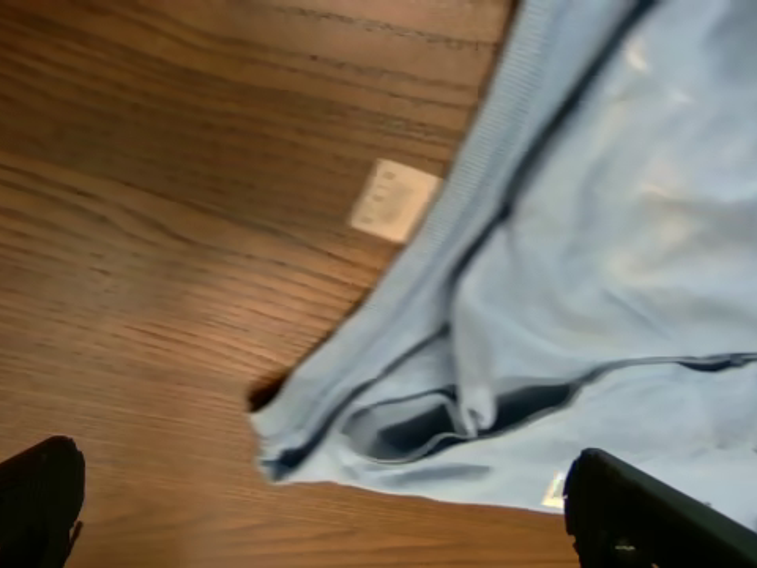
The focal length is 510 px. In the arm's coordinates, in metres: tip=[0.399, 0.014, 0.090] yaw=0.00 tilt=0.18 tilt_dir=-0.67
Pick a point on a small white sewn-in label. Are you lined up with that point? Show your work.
Small white sewn-in label: pixel (401, 188)
Going straight down, the gripper lands at: (286, 229)
Error right in the image ≈ 0.040 m
Error up in the image ≈ 0.014 m
Image right, in the arm's axes = (cos(yaw), sin(yaw)) = (cos(0.00), sin(0.00)) = (1.000, 0.000)
Image up, in the arm's axes = (-sin(yaw), cos(yaw)) = (0.000, 1.000)
Move = error right × image right + error up × image up = 0.040 × (1.000, 0.000) + 0.014 × (0.000, 1.000) = (0.040, 0.014) m
Target = tip + move = (0.399, 0.014) + (0.040, 0.014) = (0.439, 0.028) m
Length of the move = √(0.040² + 0.014²) = 0.042 m
Lined up (within 0.02 m)? 0.042 ≥ 0.02, so no
